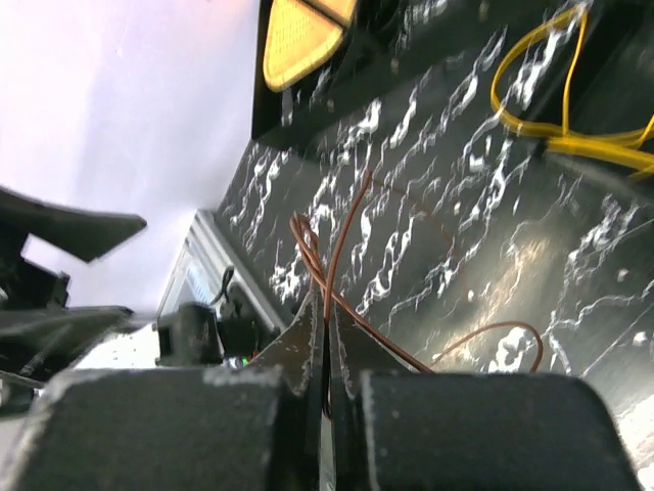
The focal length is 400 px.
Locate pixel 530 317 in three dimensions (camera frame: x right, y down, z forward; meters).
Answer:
(0.177, 0.060, 0.353)

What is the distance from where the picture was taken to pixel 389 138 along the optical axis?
48.2cm

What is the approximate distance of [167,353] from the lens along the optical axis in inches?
20.27

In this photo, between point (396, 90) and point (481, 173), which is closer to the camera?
point (481, 173)

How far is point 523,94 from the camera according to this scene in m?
0.374

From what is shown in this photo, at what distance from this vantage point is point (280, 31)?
0.584m

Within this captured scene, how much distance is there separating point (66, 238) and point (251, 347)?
1.051ft

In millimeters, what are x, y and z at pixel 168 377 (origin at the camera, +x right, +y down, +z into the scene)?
(-14, 11, 34)

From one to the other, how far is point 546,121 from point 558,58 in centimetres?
5.1

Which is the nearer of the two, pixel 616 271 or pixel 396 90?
pixel 616 271

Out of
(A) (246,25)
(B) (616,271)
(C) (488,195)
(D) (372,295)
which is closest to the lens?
(B) (616,271)

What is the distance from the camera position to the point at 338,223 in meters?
0.529

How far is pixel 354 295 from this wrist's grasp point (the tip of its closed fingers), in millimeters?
354

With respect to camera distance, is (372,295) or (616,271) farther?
(372,295)

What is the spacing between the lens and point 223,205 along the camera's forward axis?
0.743m

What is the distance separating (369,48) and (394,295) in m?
0.260

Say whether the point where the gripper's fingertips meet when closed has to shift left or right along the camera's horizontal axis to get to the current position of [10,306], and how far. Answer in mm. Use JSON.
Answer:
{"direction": "left", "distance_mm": 234}

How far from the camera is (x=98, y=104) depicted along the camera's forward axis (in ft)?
1.988

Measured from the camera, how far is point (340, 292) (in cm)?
51.6

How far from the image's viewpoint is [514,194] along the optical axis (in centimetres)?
37.2

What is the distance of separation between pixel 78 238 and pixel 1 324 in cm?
10.3

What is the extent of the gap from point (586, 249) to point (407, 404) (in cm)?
35.4

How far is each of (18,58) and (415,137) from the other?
529 millimetres

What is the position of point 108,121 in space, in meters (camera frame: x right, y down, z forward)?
(-0.352, -0.204, 0.628)

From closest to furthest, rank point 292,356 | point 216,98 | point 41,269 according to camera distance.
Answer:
point 292,356 → point 41,269 → point 216,98

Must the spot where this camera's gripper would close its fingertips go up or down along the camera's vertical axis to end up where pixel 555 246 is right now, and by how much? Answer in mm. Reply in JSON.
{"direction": "up", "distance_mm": 23}

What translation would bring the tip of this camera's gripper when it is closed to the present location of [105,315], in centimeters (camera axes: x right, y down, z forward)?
(-15.1, 2.5, 12.0)
